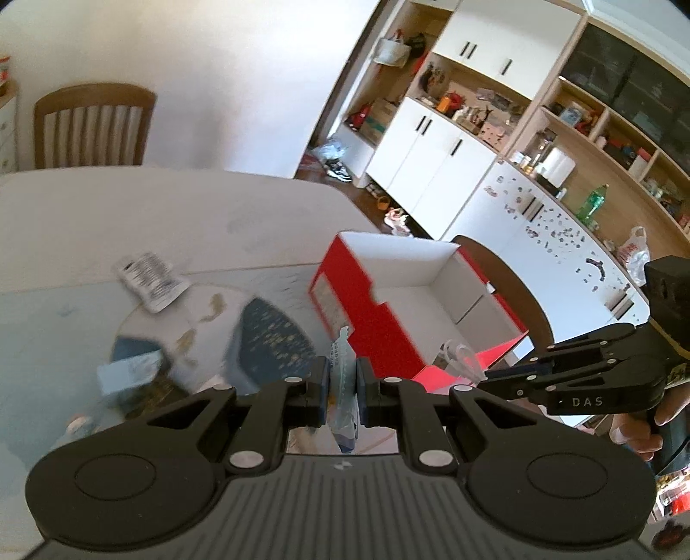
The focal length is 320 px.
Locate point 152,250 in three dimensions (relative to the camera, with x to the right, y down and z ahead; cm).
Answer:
(-26.2, -6.5, 41.3)

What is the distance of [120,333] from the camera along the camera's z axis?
312 mm

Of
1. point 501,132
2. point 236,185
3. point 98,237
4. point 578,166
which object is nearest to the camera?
point 98,237

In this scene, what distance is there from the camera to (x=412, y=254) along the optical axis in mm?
511

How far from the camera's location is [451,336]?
570 millimetres

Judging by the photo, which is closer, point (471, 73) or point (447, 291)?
point (447, 291)

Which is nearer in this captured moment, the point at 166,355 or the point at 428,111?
the point at 166,355

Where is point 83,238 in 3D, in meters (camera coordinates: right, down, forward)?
(-0.365, -0.082, 0.367)

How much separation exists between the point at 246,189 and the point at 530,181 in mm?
1924

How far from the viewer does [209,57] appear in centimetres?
104.1

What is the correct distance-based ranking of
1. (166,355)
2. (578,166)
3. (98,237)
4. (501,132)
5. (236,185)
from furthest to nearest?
(501,132), (578,166), (236,185), (98,237), (166,355)

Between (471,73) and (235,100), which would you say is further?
(471,73)

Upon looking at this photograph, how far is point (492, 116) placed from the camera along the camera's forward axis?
75.98 inches

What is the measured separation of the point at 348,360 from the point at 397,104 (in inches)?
117.04

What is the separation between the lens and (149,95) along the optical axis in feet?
3.122

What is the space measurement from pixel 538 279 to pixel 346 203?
63.36 inches

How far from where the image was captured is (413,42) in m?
2.127

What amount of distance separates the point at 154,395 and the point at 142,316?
10.8 centimetres

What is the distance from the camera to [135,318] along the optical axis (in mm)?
334

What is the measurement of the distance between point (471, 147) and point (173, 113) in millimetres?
1961

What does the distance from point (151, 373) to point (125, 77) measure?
1.230m

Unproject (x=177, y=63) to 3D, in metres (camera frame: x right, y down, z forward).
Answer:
(-0.641, -0.932, 0.958)

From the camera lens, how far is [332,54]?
1.409 m
